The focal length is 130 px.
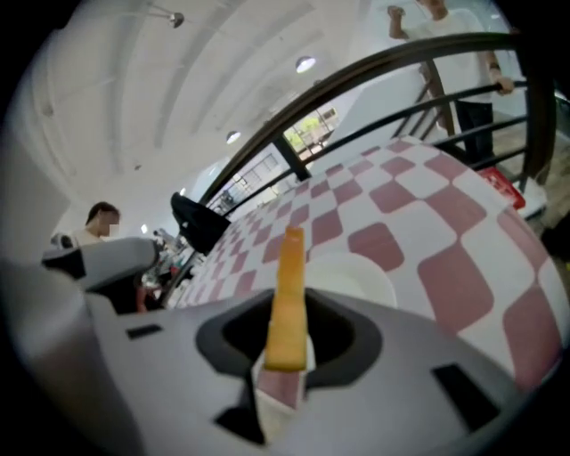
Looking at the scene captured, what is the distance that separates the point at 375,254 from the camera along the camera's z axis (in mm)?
155

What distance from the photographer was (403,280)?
112mm

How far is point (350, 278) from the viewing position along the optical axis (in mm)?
155

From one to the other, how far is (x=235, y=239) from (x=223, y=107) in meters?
5.193

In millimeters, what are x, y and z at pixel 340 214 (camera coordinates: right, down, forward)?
(104, -21, 252)

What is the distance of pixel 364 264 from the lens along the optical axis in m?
0.150

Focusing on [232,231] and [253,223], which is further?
[232,231]

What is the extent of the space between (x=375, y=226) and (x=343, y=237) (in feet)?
0.173

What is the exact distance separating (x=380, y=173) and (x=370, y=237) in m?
0.177

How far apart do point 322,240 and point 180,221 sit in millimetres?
837

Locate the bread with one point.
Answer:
(289, 294)

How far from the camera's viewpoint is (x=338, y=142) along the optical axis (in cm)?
46.8

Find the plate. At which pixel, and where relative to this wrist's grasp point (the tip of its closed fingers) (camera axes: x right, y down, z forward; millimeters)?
[361,278], offset (96, 12, 38)

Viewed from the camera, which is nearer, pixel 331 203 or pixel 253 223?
pixel 331 203

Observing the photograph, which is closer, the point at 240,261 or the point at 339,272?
the point at 339,272

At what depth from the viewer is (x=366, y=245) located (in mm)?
173

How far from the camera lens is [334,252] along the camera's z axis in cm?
20.1

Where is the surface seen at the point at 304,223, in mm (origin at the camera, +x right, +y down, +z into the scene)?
(38, -2, 309)

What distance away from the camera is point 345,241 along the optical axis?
0.202m
